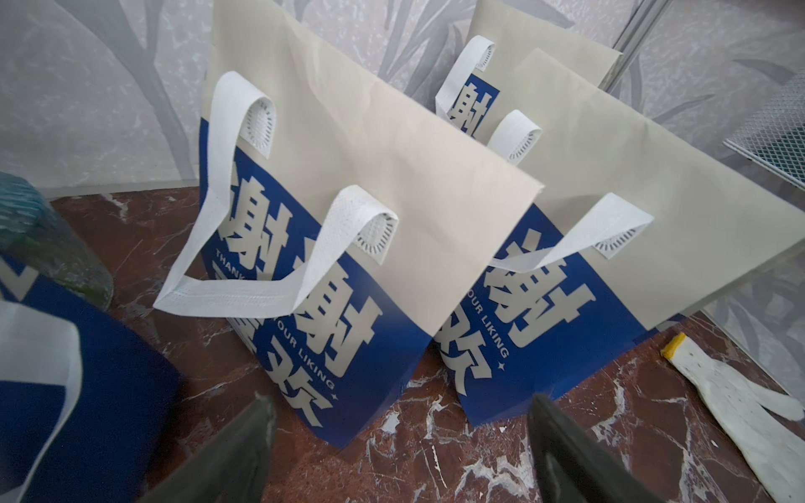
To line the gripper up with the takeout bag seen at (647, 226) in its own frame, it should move 14 cm right and 3 cm up.
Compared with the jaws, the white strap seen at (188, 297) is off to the left.
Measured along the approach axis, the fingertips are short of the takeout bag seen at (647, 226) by 9 cm.
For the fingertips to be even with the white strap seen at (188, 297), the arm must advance 8 cm.
